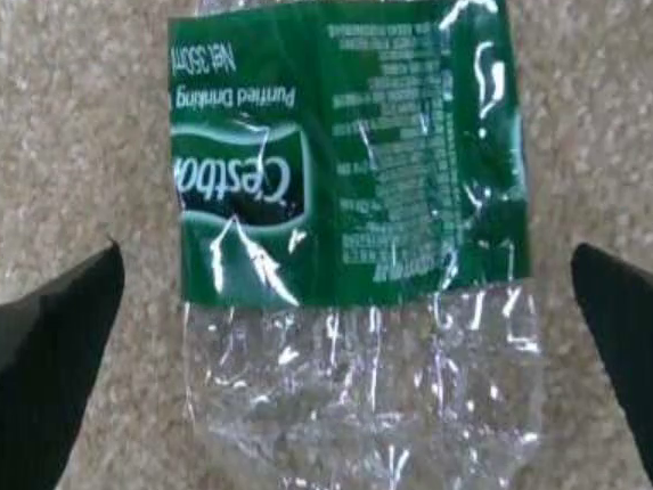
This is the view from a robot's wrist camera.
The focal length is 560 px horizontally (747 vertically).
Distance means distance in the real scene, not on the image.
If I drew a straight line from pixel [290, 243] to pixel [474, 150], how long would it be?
5.1 centimetres
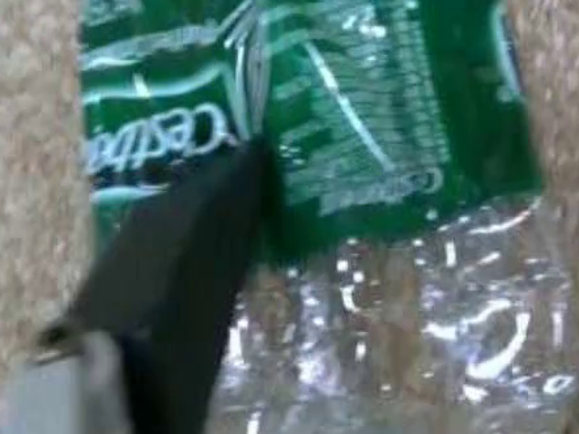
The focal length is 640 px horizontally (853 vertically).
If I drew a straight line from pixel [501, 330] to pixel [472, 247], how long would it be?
1.3 centimetres
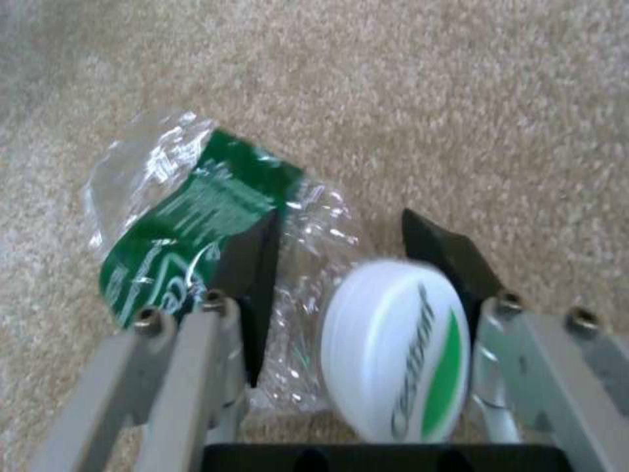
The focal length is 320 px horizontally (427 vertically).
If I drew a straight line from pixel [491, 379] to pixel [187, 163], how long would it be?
14.9 centimetres
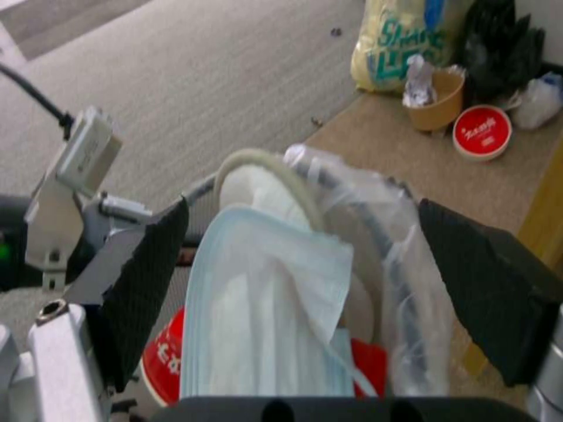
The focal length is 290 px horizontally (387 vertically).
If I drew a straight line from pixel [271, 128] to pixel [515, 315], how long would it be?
85.2 centimetres
